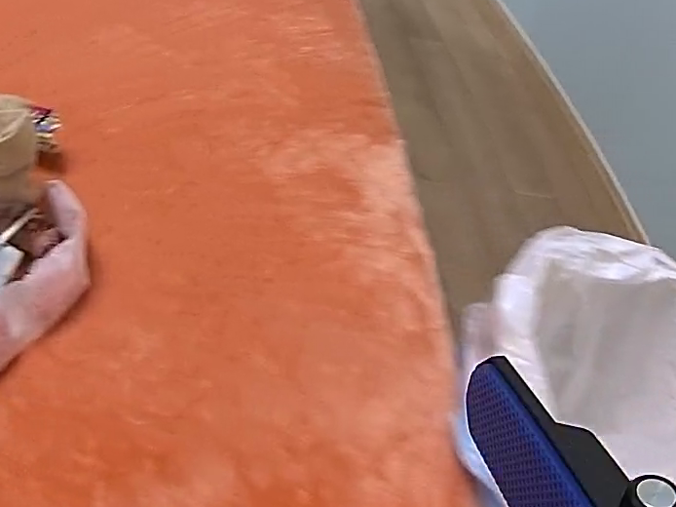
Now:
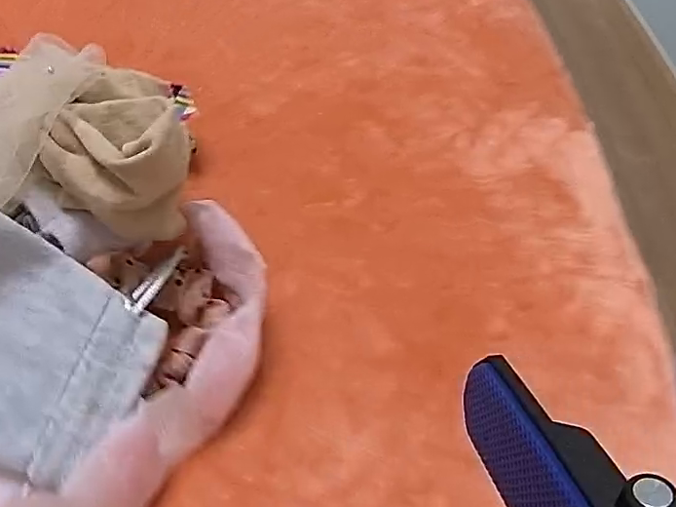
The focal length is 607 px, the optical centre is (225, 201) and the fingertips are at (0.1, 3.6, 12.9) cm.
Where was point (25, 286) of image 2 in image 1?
out of view
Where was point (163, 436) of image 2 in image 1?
[11, 318]
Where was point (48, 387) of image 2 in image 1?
out of view
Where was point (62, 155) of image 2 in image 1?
out of view
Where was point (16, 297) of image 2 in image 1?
out of view
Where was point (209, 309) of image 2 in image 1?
[52, 248]
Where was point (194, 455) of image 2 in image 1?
[35, 342]
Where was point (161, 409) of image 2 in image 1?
[8, 295]
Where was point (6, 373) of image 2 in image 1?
out of view
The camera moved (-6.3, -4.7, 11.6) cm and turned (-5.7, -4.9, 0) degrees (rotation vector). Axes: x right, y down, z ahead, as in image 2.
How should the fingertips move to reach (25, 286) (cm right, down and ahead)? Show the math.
Same point in image 1: out of view, so can't triangulate
Estimated depth ≈ 19.2 cm
Right of the camera ≈ -6.6 cm
Down from the camera ≈ 2.8 cm
Offset = (right, down, depth) - fingertips = (-6.6, 2.8, 19.2) - (0.1, 3.6, 12.9) = (-6.7, -0.8, 6.3) cm
Between the fingers? no
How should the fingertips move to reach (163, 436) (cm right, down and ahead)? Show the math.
Same point in image 1: (11, 318)
Lens distortion: large, but it has little effect on this depth
With the camera's turn undone = (11, 318) rotated by (5.7, 4.9, 0) degrees = (70, 254)
Disparity in y = 254 - 436 = -182 px
Pixels from centre = 254 - 201 = 53 px
Depth = (focal length · move down - pixels from centre · move ahead) / disparity = (607 · (-4.7) - 53 · 11.6) / (-182) = (-2852.9 - 614.8) / (-182) = -3467.7 / (-182) = 19.1 cm
Right of the camera ≈ -2.1 cm
Down from the camera ≈ 7.8 cm
Offset = (right, down, depth) - fingertips = (-2.1, 7.8, 19.1) - (0.1, 3.6, 12.9) = (-2.2, 4.2, 6.2) cm
Between the fingers? no
